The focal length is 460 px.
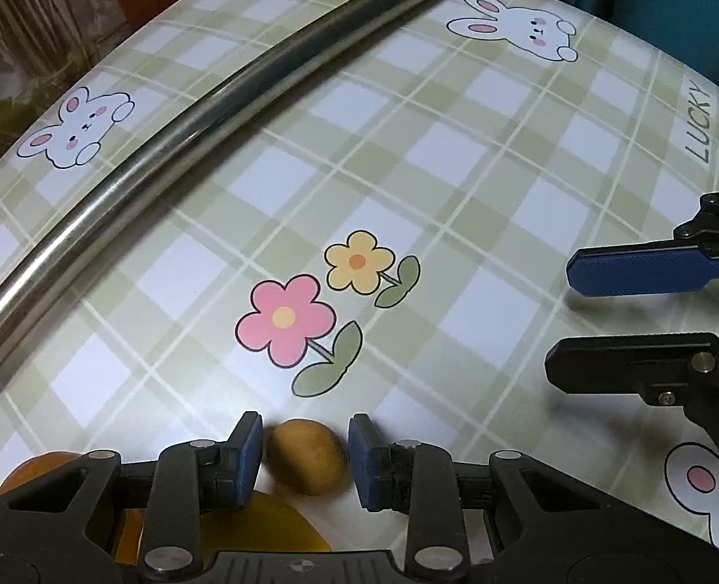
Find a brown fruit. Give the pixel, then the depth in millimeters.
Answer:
[306,465], 142 millimeters

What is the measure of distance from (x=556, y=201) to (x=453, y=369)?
10.5cm

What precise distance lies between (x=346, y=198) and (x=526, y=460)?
0.154 m

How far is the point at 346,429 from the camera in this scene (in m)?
0.170

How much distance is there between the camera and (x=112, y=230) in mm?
198

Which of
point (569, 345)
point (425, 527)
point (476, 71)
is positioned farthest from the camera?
point (476, 71)

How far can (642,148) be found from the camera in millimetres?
232

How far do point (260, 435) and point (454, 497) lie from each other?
0.254ft

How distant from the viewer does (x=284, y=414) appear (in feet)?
0.568

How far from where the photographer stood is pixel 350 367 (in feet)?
0.594

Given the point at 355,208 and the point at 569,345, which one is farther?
the point at 355,208

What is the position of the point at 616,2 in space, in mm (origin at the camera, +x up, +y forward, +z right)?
(340, 394, 314)

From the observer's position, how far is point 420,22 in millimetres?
283

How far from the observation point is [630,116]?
0.244 metres

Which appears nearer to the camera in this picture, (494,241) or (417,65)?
(494,241)

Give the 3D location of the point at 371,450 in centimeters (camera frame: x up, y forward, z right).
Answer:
(-4.1, 11.3, 0.4)

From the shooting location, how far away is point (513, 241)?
204 millimetres

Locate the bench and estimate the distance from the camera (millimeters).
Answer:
[433, 208], 213 millimeters
